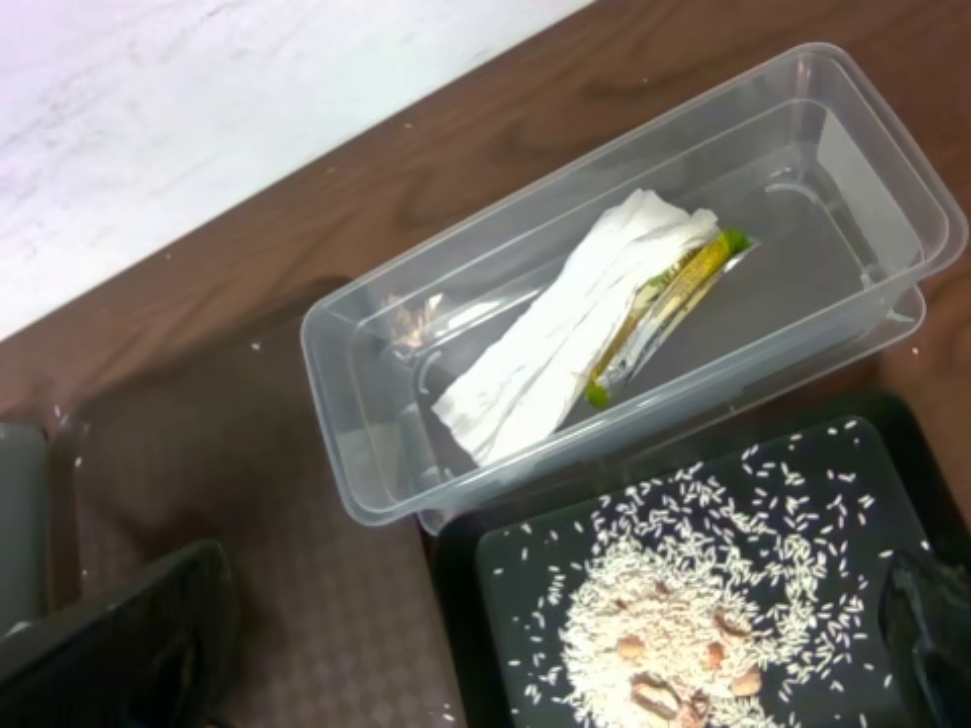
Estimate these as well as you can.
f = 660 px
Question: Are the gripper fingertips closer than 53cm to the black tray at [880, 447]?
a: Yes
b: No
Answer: a

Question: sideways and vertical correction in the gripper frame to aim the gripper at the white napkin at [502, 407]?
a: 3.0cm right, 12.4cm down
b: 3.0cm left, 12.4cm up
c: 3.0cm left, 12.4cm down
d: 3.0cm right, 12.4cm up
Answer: c

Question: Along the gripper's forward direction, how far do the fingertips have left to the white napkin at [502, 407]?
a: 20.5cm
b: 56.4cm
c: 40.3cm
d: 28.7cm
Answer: d

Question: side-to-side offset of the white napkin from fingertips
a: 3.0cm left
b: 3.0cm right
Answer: a

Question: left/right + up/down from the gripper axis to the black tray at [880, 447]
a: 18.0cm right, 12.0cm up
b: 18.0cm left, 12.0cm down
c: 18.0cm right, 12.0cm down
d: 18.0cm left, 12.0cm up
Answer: c

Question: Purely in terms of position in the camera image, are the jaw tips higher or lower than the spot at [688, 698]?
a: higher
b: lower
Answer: a

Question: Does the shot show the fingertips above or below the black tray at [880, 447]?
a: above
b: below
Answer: b

